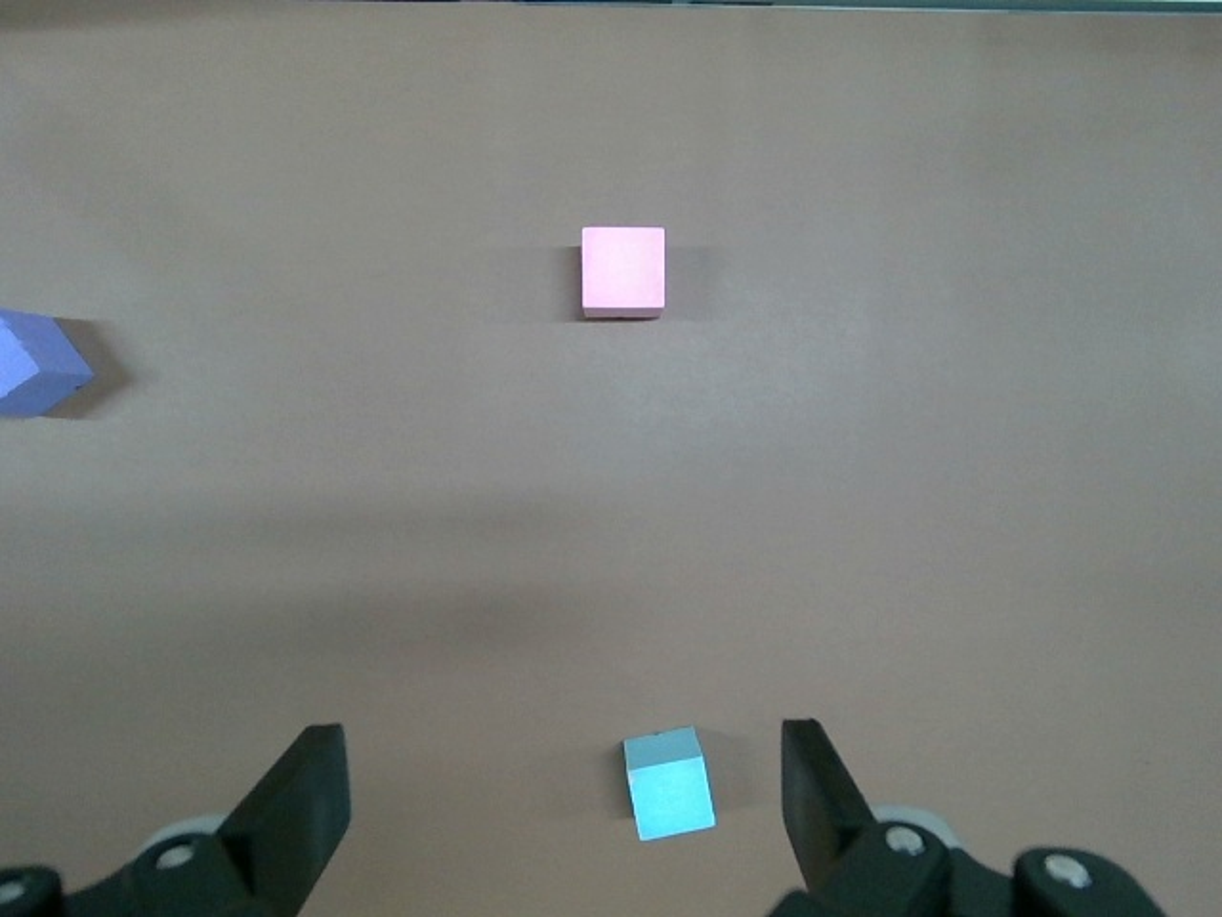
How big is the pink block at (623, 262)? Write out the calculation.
True size ≈ 6.6 cm
Opposite edges: (623, 228), (623, 318)
Size in the image = 318 - 228 = 90 px
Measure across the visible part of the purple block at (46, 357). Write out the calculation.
True size ≈ 7.4 cm
Opposite edges: (46, 318), (46, 411)
Size in the image = 411 - 318 = 93 px
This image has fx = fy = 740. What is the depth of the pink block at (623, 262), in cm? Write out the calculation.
Depth = focal length · true size / size in the image = 740 · 6.6 / 90 = 54.3 cm
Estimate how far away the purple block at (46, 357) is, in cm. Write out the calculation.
Depth = focal length · true size / size in the image = 740 · 7.4 / 93 = 58.9 cm
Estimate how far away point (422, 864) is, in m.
0.634
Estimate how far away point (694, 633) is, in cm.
62.9
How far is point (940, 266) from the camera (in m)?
0.616
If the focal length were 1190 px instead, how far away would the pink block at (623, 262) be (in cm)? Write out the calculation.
Depth = focal length · true size / size in the image = 1190 · 6.6 / 90 = 87.3 cm
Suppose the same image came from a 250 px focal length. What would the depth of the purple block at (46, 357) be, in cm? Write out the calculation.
Depth = focal length · true size / size in the image = 250 · 7.4 / 93 = 19.9 cm
